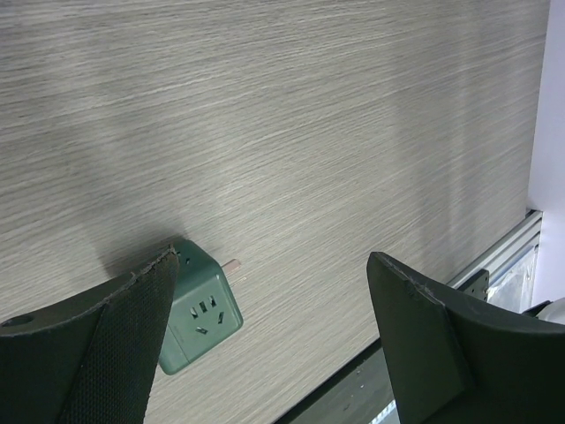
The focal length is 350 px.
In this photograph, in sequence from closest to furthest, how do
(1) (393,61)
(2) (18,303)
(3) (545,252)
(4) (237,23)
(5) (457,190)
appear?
(2) (18,303)
(4) (237,23)
(1) (393,61)
(5) (457,190)
(3) (545,252)

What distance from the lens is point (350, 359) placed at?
41.1cm

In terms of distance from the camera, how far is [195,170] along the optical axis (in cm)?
24.5

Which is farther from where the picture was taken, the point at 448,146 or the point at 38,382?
the point at 448,146

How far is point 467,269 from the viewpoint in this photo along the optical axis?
0.53 metres

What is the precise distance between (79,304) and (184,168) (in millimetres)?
164

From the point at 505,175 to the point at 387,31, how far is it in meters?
0.34

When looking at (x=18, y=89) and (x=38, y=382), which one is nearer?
(x=38, y=382)

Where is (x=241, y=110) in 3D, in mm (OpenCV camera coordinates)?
(-31, -76, 255)

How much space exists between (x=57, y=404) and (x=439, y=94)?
0.42 m

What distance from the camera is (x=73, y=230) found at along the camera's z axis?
0.687 ft

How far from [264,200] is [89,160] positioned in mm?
130

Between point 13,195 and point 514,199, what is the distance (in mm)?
660

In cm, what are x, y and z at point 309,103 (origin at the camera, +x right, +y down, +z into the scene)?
(2.2, -9.2, 28.8)

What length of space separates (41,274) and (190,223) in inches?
3.74

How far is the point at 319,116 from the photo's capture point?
0.974 feet

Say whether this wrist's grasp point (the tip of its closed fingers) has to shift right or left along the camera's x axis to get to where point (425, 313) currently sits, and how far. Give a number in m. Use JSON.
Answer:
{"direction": "right", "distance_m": 0.042}

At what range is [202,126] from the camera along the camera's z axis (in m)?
0.24

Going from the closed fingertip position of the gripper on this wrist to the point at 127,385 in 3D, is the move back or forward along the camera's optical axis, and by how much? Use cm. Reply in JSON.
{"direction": "back", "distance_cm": 5.0}

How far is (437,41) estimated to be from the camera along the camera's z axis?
1.198 ft

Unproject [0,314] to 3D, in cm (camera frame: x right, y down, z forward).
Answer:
(-16.3, 5.8, 19.8)

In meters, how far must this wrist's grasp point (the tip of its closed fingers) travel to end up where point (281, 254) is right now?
0.16

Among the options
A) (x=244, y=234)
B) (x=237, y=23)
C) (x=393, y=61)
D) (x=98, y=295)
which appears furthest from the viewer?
(x=393, y=61)

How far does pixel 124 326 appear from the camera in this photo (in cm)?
9.7

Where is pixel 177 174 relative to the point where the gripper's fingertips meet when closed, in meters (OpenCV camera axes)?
(-0.069, -0.045, 0.089)

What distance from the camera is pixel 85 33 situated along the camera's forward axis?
18.9 centimetres

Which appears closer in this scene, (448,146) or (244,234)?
(244,234)
